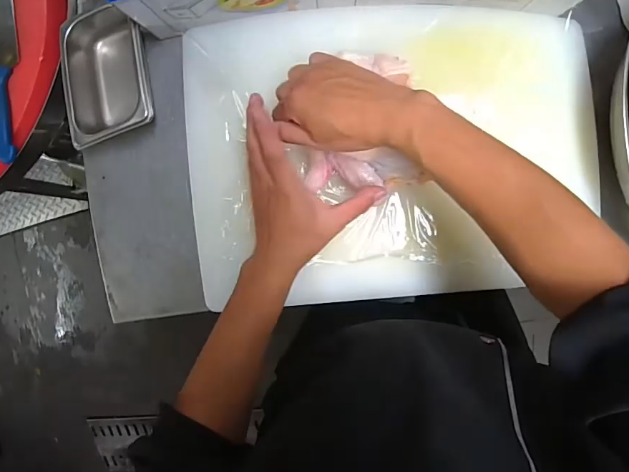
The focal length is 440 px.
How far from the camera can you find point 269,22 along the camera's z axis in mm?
472

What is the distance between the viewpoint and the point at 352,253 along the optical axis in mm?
494

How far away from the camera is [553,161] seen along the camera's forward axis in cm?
47.8

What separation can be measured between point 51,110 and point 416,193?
0.50 meters

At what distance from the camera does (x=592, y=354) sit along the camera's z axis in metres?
0.23

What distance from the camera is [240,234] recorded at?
0.50 m

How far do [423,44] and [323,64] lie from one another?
0.525ft

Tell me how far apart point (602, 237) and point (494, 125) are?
0.27m

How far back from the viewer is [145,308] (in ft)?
1.74

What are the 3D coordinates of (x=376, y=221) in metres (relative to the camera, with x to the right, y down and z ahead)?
(0.070, -0.017, 0.494)

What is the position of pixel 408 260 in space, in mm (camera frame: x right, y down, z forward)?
(104, 26, 483)

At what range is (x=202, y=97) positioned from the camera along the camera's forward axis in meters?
0.49

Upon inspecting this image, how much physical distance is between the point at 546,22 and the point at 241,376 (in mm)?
541

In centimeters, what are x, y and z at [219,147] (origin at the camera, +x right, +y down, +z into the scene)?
(-10.9, -10.3, 49.1)

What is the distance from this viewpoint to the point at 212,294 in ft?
1.68

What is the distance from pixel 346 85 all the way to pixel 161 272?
0.32 metres

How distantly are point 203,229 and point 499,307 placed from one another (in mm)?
373

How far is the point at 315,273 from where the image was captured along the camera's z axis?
1.625 feet
